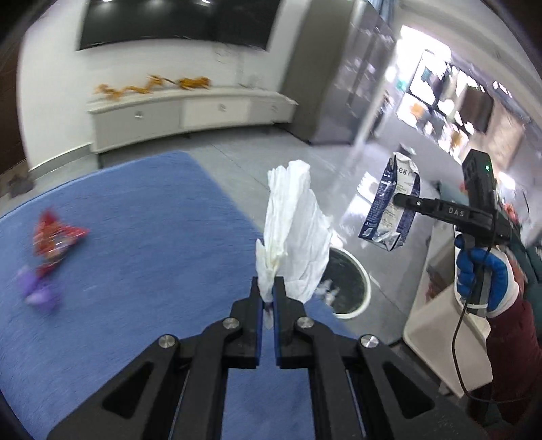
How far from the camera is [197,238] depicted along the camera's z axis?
0.904ft

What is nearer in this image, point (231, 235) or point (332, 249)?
point (231, 235)

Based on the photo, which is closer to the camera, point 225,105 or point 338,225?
point 338,225

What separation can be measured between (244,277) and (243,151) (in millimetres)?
1412

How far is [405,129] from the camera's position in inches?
112.47

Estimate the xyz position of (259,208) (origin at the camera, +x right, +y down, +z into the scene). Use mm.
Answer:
(-43, -103, 1082)

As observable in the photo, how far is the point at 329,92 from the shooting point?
5.120 feet

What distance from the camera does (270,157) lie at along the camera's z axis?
154.0 cm

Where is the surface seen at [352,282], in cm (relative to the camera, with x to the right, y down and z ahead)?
(26.5, 17.2, 60.6)

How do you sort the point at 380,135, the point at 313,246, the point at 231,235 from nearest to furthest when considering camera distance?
the point at 313,246, the point at 231,235, the point at 380,135

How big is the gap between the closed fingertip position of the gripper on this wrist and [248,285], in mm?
124

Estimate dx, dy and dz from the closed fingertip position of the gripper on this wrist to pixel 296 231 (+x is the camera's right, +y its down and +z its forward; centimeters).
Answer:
(2.1, -3.3, 2.5)

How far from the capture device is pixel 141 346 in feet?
0.524

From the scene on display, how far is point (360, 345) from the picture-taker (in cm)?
6.9

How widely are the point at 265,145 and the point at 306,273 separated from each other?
172.6cm

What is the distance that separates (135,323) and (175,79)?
167.3 centimetres

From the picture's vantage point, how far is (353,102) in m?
1.873

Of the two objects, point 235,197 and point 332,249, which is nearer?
point 332,249

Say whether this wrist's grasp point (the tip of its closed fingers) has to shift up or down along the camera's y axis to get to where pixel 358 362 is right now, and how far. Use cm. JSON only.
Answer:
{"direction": "down", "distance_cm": 2.0}

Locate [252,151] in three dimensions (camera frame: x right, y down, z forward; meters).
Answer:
(-0.124, -0.593, 1.541)

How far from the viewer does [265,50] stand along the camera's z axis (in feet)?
4.466

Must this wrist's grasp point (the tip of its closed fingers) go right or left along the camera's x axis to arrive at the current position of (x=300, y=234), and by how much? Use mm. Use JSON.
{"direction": "right", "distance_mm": 24}

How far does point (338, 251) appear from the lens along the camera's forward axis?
63.1 cm

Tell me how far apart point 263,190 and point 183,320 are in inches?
41.88

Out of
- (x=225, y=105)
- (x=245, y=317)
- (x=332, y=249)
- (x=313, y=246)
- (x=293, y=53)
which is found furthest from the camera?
(x=293, y=53)

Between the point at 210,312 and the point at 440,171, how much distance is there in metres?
4.145

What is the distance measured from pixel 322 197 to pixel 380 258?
0.544 m
